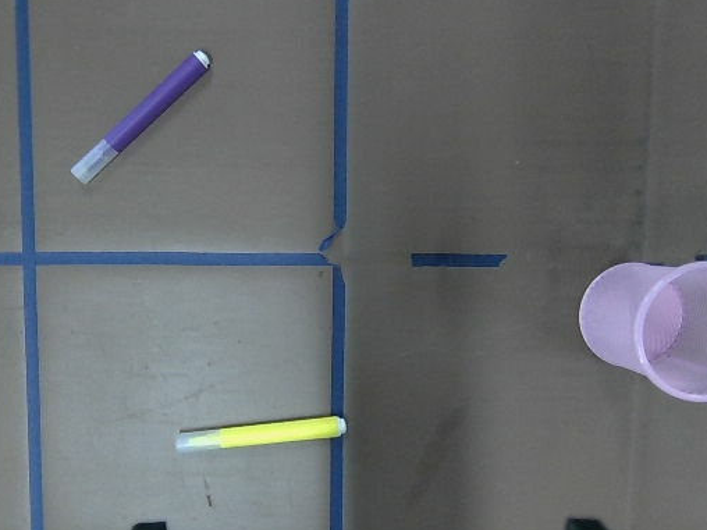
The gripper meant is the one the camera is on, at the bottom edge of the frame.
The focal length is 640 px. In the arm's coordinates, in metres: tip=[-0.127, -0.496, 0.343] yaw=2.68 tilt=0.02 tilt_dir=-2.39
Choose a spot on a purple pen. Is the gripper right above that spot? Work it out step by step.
Purple pen: at (196, 64)
Where the gripper would land: (332, 331)
Gap right in the picture ≈ -0.099 m
Gap up in the picture ≈ 0.202 m
Picture right, in the arm's axes = (cos(yaw), sin(yaw)) = (cos(2.68), sin(2.68)) = (-0.895, 0.445)
Picture up, in the arm's axes = (-sin(yaw), cos(yaw)) = (-0.445, -0.895)
Move = gap right × picture right + gap up × picture up = -0.099 × (-0.895, 0.445) + 0.202 × (-0.445, -0.895) = (-0.001, -0.225) m
Target = tip + move = (-0.127, -0.496) + (-0.001, -0.225) = (-0.128, -0.721) m
Distance to move = √((-0.001)² + (-0.225)²) = 0.225 m
Lined up (within 0.02 m)? 0.225 ≥ 0.02, so no
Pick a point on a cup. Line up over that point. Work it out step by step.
Cup: at (682, 324)
Where the gripper would land: (332, 331)
Gap right in the picture ≈ 0.271 m
Gap up in the picture ≈ 0.004 m
Picture right, in the arm's axes = (cos(yaw), sin(yaw)) = (cos(2.68), sin(2.68)) = (-0.895, 0.445)
Picture up, in the arm's axes = (-sin(yaw), cos(yaw)) = (-0.445, -0.895)
Move = gap right × picture right + gap up × picture up = 0.271 × (-0.895, 0.445) + 0.004 × (-0.445, -0.895) = (-0.244, 0.117) m
Target = tip + move = (-0.127, -0.496) + (-0.244, 0.117) = (-0.371, -0.379) m
Distance to move = √((-0.244)² + 0.117²) = 0.271 m
Lined up to begin with (within 0.02 m)? 0.271 ≥ 0.02, so no
